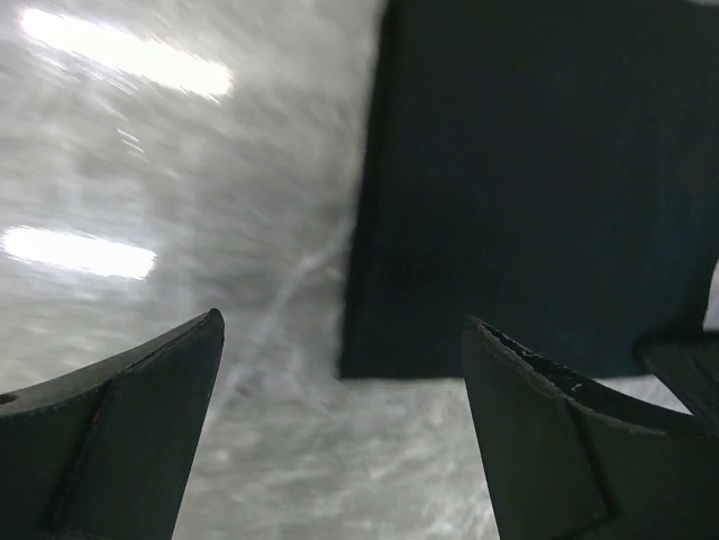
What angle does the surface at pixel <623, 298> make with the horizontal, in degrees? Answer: 4
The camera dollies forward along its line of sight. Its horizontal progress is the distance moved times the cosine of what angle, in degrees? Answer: 66
